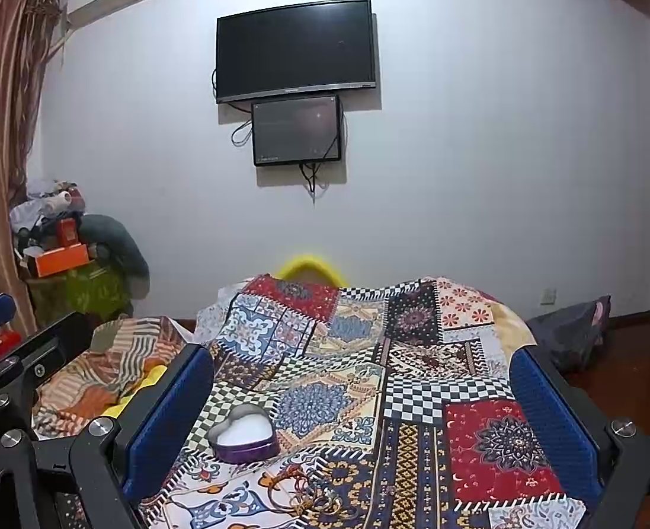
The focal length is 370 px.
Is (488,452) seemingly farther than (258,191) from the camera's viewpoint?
No

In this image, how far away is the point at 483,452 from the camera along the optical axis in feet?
1.25

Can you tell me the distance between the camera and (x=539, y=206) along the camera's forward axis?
1.52 meters

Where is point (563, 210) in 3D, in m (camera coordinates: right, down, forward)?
(1.164, -0.255, 1.506)

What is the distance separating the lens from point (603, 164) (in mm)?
1408

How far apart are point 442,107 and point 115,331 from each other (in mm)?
1639

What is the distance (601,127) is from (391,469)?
1877mm

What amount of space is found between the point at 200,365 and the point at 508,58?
5.956 feet

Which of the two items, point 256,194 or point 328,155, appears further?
point 256,194

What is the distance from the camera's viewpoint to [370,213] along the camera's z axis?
1.63 m

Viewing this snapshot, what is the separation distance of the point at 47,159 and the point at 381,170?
2.04 meters

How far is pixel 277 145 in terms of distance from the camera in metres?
1.53

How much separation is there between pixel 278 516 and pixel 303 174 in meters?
1.47

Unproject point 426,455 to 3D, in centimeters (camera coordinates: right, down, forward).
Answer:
(12.1, 23.8, 39.7)

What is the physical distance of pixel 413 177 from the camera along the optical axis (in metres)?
1.56

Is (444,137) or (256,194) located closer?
(444,137)

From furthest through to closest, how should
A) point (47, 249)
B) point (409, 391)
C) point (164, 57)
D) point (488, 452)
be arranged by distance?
point (164, 57)
point (47, 249)
point (409, 391)
point (488, 452)

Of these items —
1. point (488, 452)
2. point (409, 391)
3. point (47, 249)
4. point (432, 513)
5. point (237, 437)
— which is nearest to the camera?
point (432, 513)

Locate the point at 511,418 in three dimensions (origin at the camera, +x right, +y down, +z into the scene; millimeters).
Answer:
(255, 220, 431)

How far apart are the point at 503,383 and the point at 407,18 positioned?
1.57 meters

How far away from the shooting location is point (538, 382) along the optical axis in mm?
85

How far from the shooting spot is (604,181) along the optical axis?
142.9 centimetres

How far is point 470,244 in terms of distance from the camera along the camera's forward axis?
161.4cm
